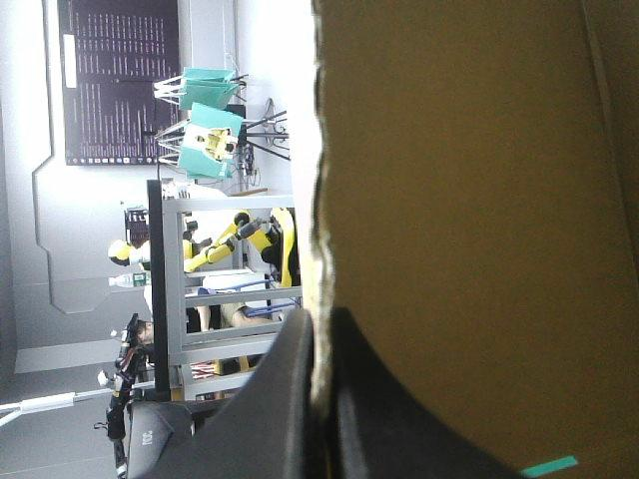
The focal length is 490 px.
Seen from the camera, the spot at (61, 98) lies at a depth of 4.88m.
The range from the camera to the spot at (138, 33) is 4.94m.
From the lens, the spot at (231, 430) is about 0.07m away.
